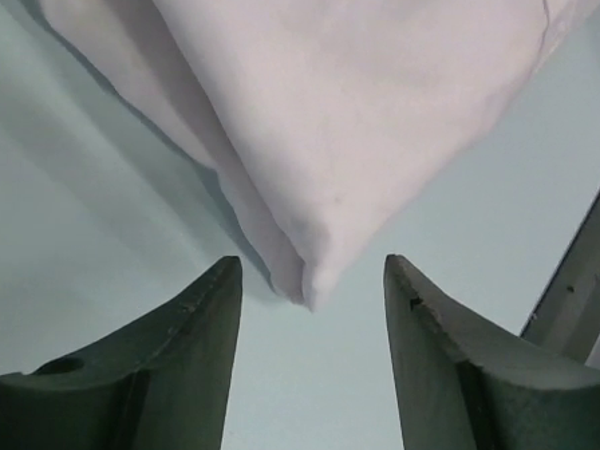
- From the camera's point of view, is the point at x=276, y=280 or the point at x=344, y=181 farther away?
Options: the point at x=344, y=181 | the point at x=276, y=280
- the point at x=276, y=280
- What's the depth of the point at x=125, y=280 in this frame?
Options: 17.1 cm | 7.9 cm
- 17.1 cm
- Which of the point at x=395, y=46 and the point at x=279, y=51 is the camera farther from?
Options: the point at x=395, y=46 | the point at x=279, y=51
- the point at x=395, y=46
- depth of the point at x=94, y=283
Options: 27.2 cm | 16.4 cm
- 16.4 cm
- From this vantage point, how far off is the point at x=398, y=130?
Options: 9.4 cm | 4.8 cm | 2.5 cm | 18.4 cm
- 18.4 cm
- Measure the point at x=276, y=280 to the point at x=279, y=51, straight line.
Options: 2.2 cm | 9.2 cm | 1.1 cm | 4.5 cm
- 9.2 cm
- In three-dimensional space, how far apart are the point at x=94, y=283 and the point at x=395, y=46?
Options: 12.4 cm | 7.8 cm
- 12.4 cm
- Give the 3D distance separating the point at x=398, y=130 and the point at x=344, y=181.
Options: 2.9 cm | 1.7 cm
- 2.9 cm
